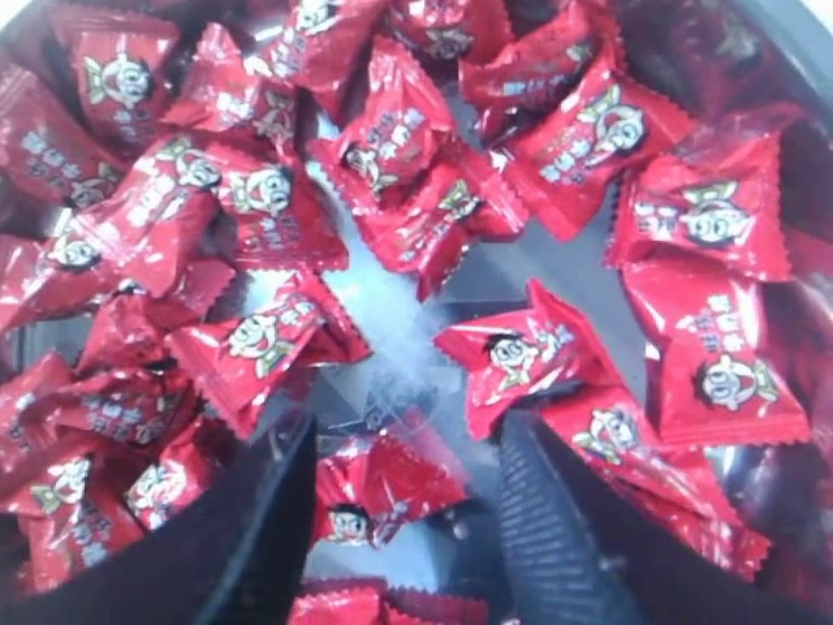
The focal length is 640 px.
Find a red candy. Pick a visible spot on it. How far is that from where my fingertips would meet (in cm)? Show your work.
Where the fingertips would meet: at (411, 455), depth ~ 12.0 cm
Red candy: at (516, 354), depth ~ 14.6 cm
Ahead = object depth - fingertip depth = 14.6 - 12.0 = 2.6 cm
Right of the fingertips ~ 2.4 cm
Down from the fingertips ~ -1.6 cm
Distance = sqrt(ahead**2 + right**2 + down**2) = sqrt(2.6**2 + 2.4**2 + (-1.6)**2) = 3.9 cm
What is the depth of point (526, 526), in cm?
9.9
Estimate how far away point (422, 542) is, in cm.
15.9
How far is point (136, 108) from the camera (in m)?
0.16
